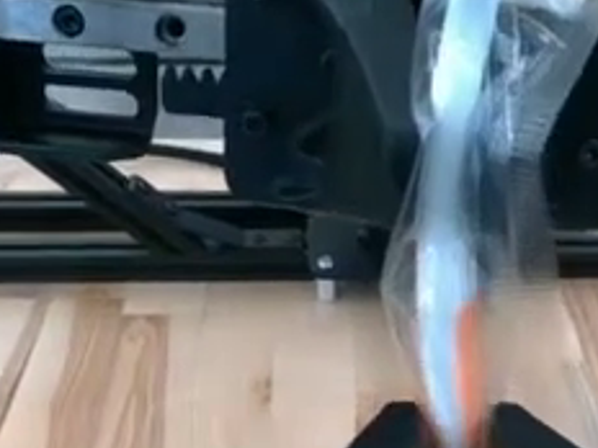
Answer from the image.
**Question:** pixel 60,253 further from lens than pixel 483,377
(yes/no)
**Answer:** Yes.

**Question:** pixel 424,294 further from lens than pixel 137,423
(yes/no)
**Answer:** No.

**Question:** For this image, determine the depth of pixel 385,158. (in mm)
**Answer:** About 118 millimeters.

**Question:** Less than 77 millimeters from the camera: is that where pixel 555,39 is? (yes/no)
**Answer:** No.

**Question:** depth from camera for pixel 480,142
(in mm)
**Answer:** About 103 millimeters.

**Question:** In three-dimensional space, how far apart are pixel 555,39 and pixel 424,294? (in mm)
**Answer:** About 38 millimeters.

